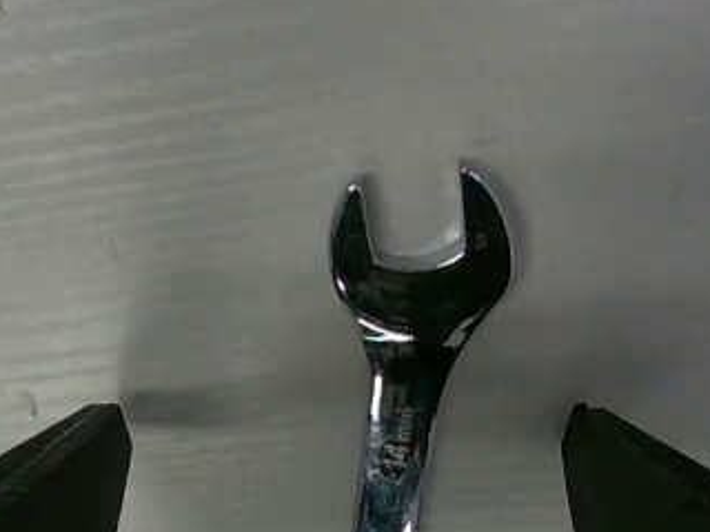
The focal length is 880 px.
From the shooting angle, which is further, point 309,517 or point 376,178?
point 309,517

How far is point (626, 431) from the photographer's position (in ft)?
0.413

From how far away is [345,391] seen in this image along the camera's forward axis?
0.149 m

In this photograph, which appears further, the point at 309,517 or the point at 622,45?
the point at 309,517

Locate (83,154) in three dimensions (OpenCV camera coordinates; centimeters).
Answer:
(-4.2, -1.7, 13.7)

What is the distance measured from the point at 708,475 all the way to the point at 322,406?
0.066 m

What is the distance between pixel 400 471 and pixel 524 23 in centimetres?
7.6

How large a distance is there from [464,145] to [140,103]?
50mm

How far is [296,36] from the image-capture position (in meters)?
0.130

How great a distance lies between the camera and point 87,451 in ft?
0.413

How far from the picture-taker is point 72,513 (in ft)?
0.390

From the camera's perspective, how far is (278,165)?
136 millimetres

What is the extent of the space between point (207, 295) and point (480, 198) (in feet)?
0.154

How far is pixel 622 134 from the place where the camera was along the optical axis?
0.133 meters

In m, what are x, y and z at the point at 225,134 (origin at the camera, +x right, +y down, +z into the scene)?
(-0.020, -0.020, 0.135)

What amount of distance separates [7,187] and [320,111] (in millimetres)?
52

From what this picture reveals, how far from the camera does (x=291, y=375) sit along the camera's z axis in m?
0.148

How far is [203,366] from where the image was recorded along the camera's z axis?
14.8 centimetres

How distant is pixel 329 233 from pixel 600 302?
0.148ft

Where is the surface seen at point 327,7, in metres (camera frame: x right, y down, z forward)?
(-0.004, -0.037, 0.128)

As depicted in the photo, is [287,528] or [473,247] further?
[287,528]
